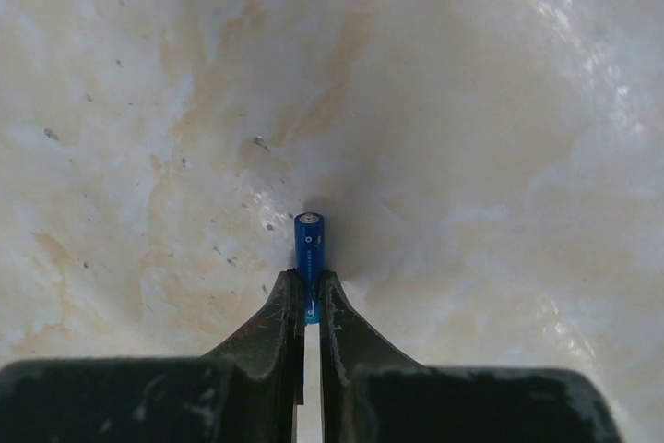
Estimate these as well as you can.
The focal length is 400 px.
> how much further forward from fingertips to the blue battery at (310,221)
0.9 cm from the fingertips.
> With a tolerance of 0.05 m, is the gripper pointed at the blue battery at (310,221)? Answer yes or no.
yes
